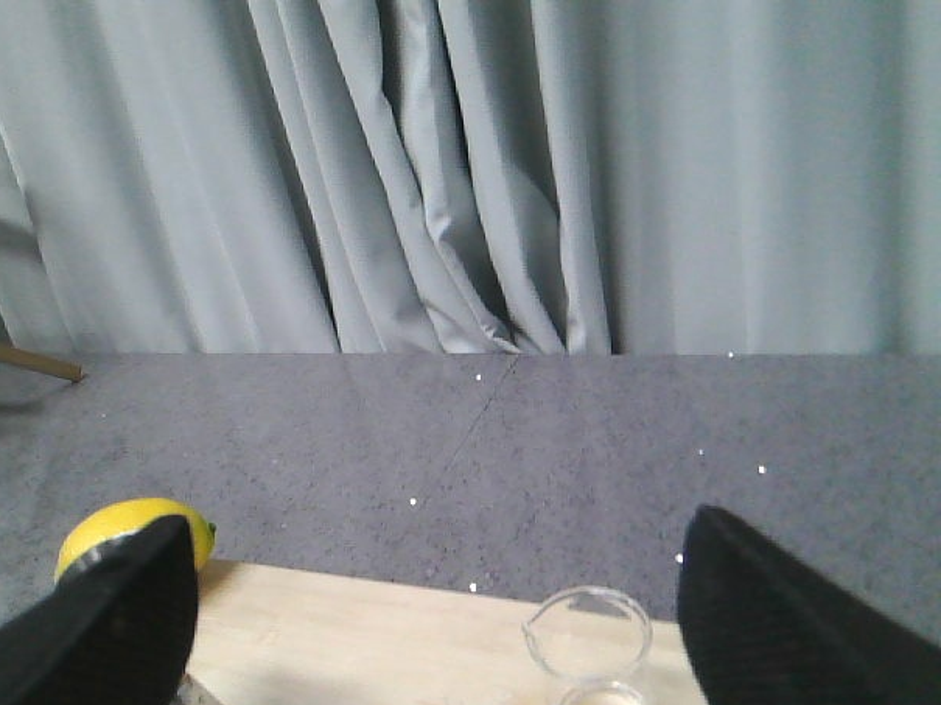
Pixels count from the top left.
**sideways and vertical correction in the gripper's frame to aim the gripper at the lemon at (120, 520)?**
7.3in left, 6.8in down

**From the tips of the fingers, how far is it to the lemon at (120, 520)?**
15.1in

